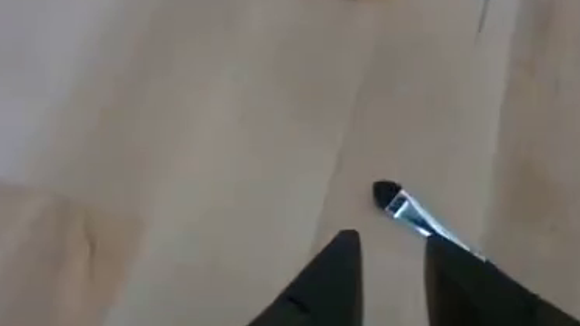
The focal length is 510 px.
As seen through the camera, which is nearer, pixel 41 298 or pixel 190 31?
pixel 41 298

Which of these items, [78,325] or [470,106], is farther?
[470,106]

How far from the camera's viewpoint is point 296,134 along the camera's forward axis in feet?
0.495

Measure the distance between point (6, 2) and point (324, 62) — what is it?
0.322 feet

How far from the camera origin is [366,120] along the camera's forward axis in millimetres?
154

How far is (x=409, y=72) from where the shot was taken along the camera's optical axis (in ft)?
0.531

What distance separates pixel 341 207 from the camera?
14.2 cm

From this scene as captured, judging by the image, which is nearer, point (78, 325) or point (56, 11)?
point (78, 325)

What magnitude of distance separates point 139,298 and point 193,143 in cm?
4.4

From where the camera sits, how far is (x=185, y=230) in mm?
138

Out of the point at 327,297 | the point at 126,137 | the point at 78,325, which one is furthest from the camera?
the point at 126,137

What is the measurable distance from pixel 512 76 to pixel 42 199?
14.7 cm

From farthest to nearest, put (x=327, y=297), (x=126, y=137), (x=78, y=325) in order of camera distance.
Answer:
1. (x=126, y=137)
2. (x=78, y=325)
3. (x=327, y=297)

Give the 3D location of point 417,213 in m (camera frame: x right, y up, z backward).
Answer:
(0.037, -0.015, -0.142)

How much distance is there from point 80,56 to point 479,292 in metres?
0.134

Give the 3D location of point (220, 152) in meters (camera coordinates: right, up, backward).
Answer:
(-0.019, 0.003, -0.148)

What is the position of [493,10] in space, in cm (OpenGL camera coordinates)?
(7.4, 5.5, -17.5)

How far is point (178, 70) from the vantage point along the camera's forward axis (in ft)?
0.518

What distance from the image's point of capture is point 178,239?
0.449 feet

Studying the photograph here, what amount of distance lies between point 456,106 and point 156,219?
9.7cm

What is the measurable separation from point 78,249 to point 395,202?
8.5 cm

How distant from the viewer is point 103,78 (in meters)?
0.156

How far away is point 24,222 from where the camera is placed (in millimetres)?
138
